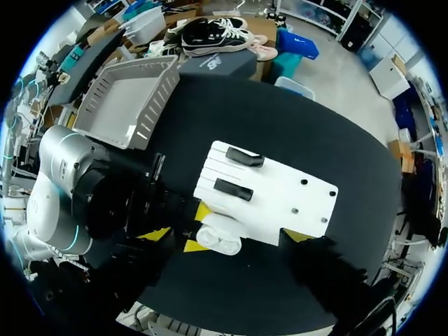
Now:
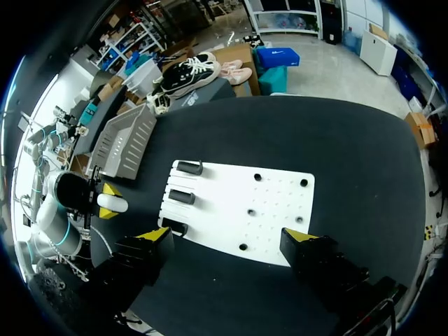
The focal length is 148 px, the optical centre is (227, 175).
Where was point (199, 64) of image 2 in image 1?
[232, 28]
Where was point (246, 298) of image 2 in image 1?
[273, 279]
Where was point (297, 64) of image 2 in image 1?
[313, 58]
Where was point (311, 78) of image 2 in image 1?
[317, 73]
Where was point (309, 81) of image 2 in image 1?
[314, 75]
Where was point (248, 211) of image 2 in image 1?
[293, 209]
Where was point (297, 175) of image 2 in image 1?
[329, 186]
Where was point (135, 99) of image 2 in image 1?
[128, 45]
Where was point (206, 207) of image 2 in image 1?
[255, 201]
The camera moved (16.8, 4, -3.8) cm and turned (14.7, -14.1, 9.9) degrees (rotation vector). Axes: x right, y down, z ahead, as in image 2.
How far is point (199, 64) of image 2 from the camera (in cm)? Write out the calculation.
Match in image 1: (232, 28)
Lens distortion: too large to triangulate
Depth ~ 54.0 cm
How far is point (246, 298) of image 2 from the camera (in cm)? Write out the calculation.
Match in image 1: (273, 279)
Lens distortion: too large to triangulate
Depth ~ 19.9 cm
